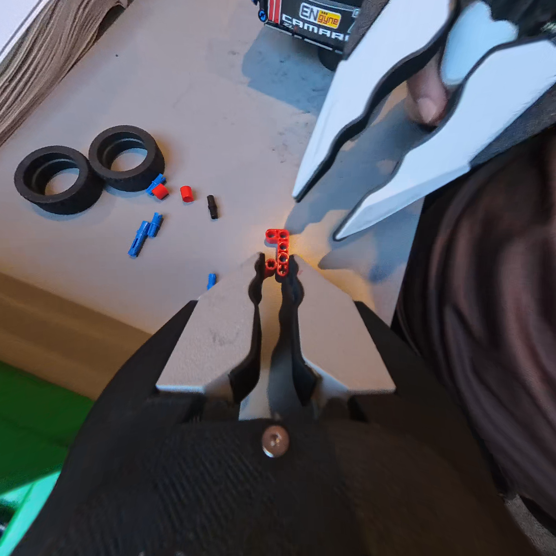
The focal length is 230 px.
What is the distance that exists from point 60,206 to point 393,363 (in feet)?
0.64

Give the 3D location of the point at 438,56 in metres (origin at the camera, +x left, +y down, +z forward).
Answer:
(-0.085, -0.117, 0.123)

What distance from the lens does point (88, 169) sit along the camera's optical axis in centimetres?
14.6

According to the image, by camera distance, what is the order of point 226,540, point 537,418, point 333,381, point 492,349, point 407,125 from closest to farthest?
point 226,540 < point 333,381 < point 537,418 < point 492,349 < point 407,125

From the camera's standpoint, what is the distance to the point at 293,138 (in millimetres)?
179

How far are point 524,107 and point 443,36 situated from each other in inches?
1.72

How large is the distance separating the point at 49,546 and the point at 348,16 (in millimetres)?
252

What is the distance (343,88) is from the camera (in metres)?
0.11

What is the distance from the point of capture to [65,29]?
16.8 cm

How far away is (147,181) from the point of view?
15.6 cm

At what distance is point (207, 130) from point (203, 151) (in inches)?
0.72

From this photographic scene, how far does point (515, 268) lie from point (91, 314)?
0.861ft

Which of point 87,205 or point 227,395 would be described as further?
point 87,205

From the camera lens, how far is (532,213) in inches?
5.66

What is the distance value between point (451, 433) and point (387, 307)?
0.343 feet

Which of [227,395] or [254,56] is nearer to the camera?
[227,395]

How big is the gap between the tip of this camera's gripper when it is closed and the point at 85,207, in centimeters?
13.0

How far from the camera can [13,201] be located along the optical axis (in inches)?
5.99

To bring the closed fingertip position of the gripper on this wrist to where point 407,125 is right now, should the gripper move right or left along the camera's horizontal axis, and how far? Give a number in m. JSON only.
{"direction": "right", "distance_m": 0.106}

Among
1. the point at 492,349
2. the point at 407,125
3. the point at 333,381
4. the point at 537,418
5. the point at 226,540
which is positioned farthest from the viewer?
the point at 407,125

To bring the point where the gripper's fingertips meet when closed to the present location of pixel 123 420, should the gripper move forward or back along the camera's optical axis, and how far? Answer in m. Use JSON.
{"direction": "back", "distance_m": 0.096}

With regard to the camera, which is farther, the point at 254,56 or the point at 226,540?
the point at 254,56

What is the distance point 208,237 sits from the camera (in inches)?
6.14

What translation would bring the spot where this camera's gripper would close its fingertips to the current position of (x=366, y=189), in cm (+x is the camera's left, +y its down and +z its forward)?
(-6.6, -5.1, 2.1)

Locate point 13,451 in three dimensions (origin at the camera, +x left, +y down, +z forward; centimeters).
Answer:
(7.9, 5.2, 6.9)

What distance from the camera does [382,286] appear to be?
156 millimetres

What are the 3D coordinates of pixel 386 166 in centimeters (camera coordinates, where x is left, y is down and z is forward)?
(-8.3, -8.6, 17.9)
